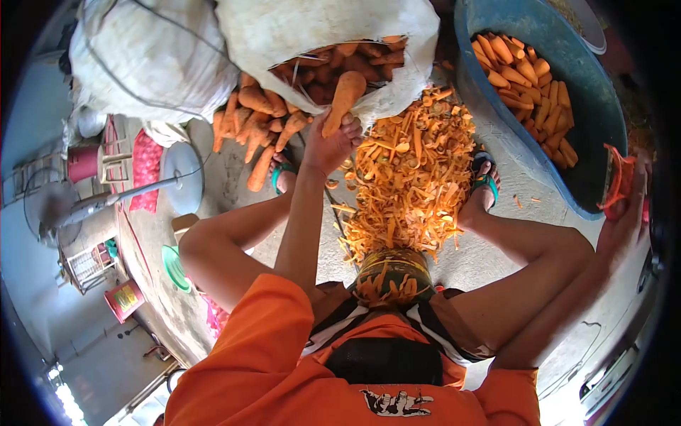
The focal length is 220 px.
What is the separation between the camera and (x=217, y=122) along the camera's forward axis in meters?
0.773

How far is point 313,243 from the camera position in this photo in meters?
0.394

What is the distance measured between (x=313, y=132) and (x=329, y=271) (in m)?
0.618

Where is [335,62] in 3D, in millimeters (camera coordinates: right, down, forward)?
(10, -475, 568)

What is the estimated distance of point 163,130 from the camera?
787 millimetres

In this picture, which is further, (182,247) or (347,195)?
(347,195)

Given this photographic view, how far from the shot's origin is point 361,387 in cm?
21.6

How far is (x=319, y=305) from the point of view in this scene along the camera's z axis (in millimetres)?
398

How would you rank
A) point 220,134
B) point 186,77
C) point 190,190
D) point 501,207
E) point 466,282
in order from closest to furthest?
point 186,77
point 501,207
point 466,282
point 220,134
point 190,190

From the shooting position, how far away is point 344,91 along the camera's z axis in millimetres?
368

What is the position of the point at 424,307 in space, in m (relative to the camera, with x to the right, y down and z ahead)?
(0.197, 0.200, 0.407)

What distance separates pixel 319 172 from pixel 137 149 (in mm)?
1200

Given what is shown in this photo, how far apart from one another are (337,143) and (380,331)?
1.191 ft

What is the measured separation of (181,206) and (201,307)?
83.5cm

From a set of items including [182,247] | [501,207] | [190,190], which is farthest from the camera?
[190,190]

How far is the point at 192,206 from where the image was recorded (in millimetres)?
1010

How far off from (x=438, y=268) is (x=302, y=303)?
60.4 centimetres

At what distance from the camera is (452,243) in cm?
68.8

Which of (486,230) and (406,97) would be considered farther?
(406,97)

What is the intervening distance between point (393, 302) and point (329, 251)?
0.415m

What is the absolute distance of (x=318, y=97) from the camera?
608 millimetres

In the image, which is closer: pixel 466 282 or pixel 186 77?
pixel 186 77

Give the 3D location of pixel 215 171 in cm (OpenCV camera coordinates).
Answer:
(-53.6, -19.0, 88.9)
